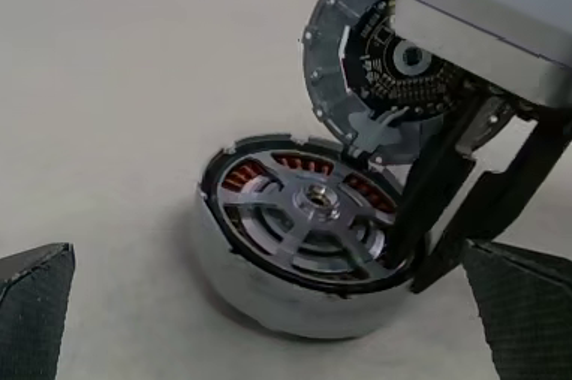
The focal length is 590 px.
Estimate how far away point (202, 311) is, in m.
0.207
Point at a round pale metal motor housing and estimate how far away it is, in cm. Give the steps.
Location: (291, 220)
Edge pixels: (198, 192), (408, 281)
Size in the image = sqrt((408 - 198)^2 + (281 - 192)^2) = 228 px
Physical size ≈ 7.7 cm
Depth = focal length * physical size / size in the image = 590 * 7.7 / 228 = 19.9 cm
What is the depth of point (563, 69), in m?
0.108
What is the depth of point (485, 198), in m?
0.178
